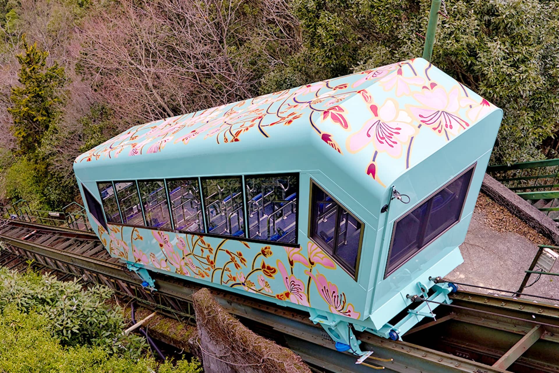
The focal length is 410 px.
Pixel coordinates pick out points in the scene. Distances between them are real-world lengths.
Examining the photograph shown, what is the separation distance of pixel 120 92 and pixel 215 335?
534 inches

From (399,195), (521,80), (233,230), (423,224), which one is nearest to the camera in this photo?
(399,195)

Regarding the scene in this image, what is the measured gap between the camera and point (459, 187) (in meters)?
5.23

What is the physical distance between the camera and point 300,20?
11.6 m

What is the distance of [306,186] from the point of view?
15.9 ft

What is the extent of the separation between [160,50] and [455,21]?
12371 millimetres

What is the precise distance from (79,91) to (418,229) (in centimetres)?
1957

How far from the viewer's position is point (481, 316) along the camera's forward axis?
5.62 meters

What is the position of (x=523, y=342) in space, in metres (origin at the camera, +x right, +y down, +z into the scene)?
(2.94, 1.88, 4.95)

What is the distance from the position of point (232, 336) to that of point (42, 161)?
62.8ft

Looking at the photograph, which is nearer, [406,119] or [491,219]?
[406,119]

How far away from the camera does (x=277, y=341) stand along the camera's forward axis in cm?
722

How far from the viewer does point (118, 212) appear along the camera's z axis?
331 inches

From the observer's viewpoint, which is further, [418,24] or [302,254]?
[418,24]

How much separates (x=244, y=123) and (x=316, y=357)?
372cm

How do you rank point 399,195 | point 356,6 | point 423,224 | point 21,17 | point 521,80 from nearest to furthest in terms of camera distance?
point 399,195 < point 423,224 < point 521,80 < point 356,6 < point 21,17

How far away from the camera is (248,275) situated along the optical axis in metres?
6.21

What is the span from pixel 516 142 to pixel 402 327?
6429mm

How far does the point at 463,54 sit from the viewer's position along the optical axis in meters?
8.43

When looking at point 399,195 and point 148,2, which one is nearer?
point 399,195

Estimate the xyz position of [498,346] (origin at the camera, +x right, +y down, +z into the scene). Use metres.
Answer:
(2.99, 2.18, 5.60)

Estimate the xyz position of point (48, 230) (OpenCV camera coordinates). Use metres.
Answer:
(-7.62, 1.44, 13.53)

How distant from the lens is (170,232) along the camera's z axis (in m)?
7.32
